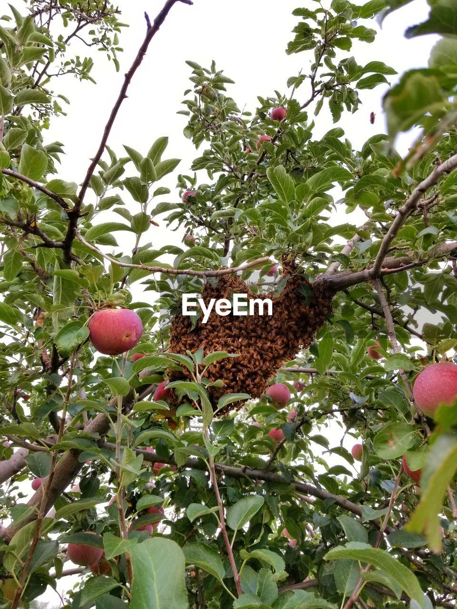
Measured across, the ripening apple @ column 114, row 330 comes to 7.5 centimeters.
